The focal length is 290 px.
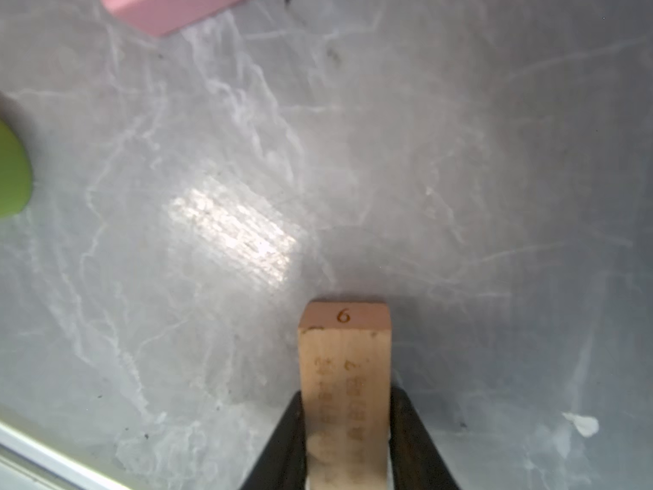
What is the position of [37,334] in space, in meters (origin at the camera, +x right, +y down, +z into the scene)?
(-0.098, 0.029, 0.108)

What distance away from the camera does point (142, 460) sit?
11.9 centimetres

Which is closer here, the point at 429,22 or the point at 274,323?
the point at 429,22

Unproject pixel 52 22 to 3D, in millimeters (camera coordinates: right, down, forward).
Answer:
(-69, -53, 78)

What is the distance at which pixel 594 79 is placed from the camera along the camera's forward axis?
0.063 m

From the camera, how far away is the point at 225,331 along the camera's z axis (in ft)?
0.319

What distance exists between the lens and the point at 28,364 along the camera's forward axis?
112mm

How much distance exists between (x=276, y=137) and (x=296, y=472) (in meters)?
0.081

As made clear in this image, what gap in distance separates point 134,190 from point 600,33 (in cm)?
12.6

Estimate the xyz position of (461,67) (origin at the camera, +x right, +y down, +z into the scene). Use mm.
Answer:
(33, -41, 67)

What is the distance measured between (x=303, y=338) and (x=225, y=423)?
0.184 ft

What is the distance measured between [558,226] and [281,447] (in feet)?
0.294

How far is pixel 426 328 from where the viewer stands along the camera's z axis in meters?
0.087

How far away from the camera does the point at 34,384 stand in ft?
0.375

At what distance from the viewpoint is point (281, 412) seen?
0.103 metres

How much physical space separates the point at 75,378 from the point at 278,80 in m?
0.120

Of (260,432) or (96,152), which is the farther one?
(260,432)

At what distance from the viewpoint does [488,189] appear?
0.242 ft

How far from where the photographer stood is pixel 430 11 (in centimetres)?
6.5

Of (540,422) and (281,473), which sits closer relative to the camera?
(281,473)

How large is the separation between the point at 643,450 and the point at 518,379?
0.051 m
